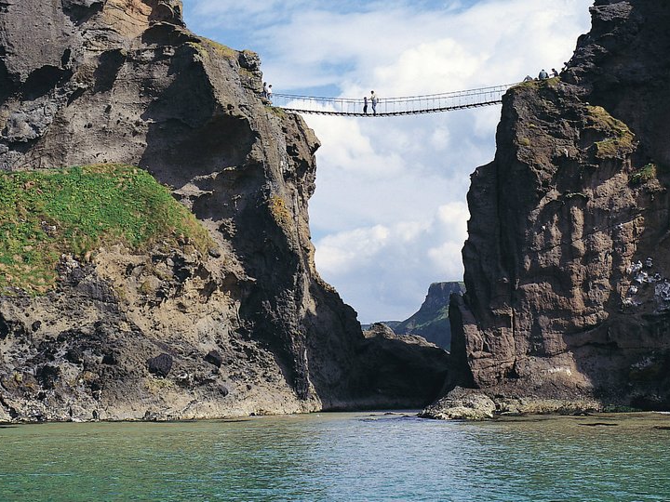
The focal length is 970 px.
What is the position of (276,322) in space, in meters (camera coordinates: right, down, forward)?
(-4.25, 5.21, 71.20)

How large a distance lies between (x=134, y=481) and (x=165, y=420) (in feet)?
96.5

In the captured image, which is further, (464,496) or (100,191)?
(100,191)

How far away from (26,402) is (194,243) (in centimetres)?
2007

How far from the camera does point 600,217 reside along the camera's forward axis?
6709cm

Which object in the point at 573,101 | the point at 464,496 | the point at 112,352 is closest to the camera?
the point at 464,496

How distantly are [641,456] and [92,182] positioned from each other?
1869 inches

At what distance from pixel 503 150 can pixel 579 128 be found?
5445 millimetres

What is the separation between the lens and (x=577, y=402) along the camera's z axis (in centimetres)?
6238

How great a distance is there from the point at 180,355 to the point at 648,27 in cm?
4006

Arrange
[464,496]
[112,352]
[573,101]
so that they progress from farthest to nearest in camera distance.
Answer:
[573,101], [112,352], [464,496]

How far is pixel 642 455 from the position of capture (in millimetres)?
32948

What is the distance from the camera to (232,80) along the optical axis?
3024 inches

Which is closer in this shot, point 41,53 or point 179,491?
point 179,491

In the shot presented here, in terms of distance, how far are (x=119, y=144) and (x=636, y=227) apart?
38304 millimetres

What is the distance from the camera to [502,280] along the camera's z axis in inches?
2641

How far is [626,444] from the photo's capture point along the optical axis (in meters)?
37.0

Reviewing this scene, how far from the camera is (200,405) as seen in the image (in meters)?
60.8

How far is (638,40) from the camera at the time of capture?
69.0m

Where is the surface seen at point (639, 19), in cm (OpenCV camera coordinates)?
(2187, -1666, 6912)

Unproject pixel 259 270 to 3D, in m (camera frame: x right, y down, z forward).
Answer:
(-5.71, 1.44, 73.37)

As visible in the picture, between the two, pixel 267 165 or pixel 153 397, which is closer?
pixel 153 397

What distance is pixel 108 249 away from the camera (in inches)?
2551
